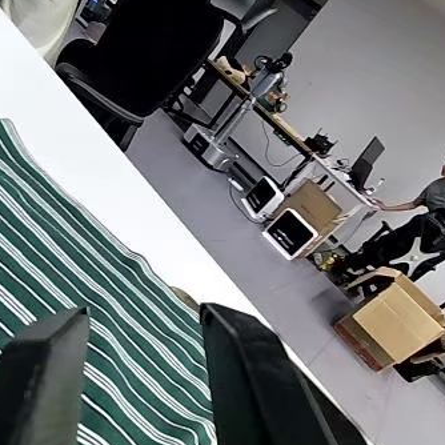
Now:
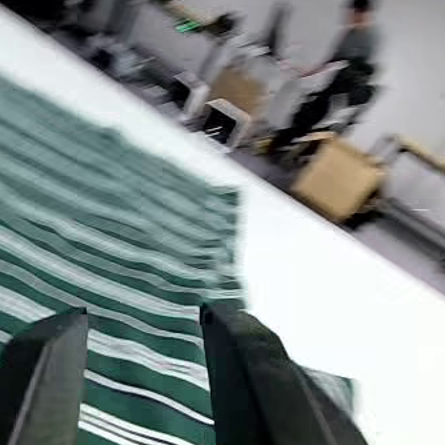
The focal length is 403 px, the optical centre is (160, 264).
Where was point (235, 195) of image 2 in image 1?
hidden
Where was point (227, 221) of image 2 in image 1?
hidden
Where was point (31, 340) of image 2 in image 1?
on the gripper
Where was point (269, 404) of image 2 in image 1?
on the gripper
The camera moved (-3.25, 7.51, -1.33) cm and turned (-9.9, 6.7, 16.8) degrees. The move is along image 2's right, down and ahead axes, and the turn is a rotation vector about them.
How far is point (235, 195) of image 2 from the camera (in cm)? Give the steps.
Same point in image 1: hidden, so can't triangulate
Estimated depth ≈ 44.8 cm
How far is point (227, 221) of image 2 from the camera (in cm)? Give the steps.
Same point in image 1: hidden, so can't triangulate
Estimated depth ≈ 38.7 cm
